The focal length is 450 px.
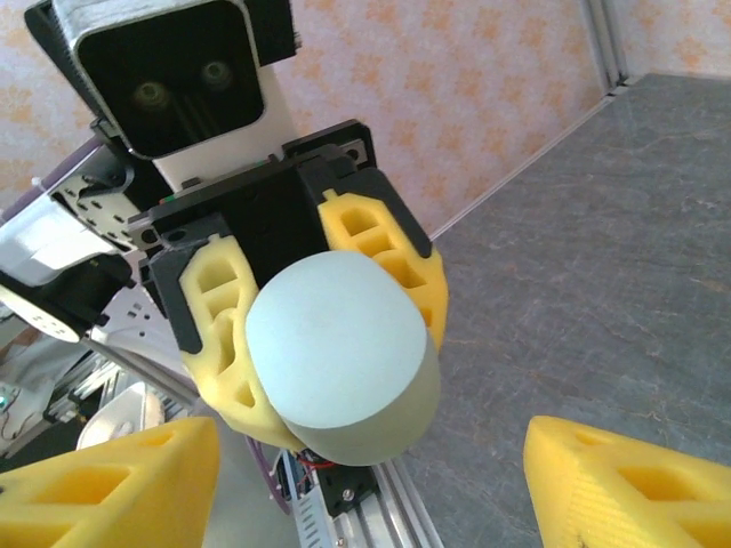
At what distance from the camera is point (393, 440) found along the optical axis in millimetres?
96

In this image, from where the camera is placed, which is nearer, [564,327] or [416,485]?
[416,485]

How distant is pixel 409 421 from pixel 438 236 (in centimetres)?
71.0

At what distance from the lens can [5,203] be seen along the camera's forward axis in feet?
2.026

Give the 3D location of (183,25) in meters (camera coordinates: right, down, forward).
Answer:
(-0.045, -0.059, 0.106)

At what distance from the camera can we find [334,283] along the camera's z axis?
0.111 metres

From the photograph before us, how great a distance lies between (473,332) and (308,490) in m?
0.300

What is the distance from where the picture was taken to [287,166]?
0.158m

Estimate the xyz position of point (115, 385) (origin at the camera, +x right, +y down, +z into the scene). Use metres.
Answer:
(-0.647, 0.293, 1.128)

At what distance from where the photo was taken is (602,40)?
797 millimetres

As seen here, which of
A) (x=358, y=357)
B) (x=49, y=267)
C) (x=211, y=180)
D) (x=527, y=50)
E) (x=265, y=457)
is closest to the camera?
(x=358, y=357)

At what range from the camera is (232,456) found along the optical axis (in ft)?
2.308

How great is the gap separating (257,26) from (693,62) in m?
0.835

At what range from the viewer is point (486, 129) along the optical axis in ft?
2.714

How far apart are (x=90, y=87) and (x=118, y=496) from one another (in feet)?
0.314

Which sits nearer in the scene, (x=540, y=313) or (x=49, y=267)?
(x=49, y=267)

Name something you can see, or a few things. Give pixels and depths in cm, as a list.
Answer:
- case (337,341): 9.9 cm

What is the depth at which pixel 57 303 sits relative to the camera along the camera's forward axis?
41.1 centimetres
